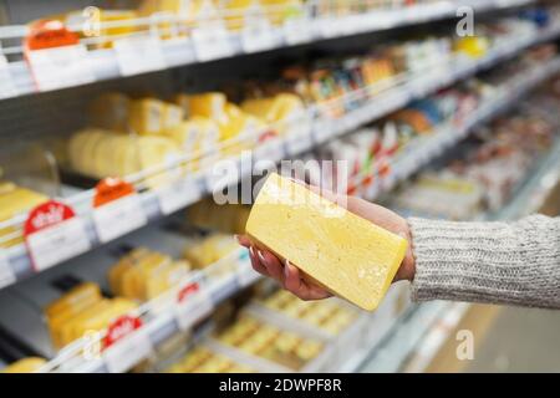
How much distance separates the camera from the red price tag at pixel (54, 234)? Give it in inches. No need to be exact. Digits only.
34
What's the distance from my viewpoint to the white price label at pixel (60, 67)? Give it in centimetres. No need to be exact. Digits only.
86
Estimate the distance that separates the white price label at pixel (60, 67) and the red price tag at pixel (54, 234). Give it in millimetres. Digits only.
194
